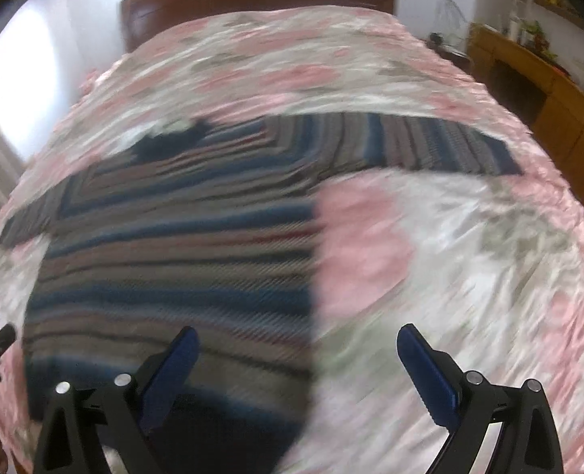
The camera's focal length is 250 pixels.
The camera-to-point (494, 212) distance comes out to 24.5 cm.
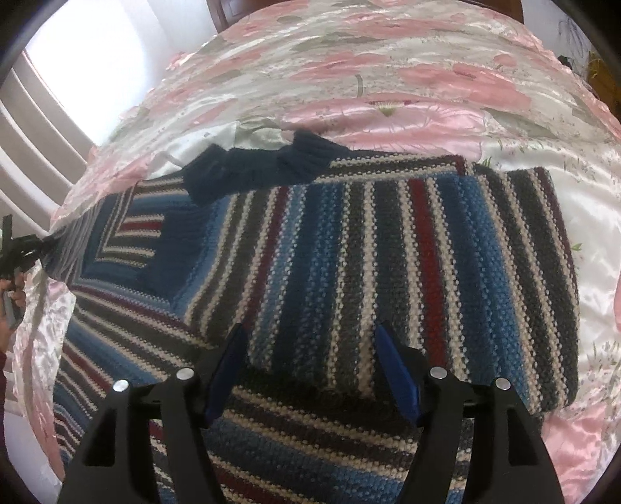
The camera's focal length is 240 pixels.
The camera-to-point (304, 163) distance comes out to 20.5 cm.
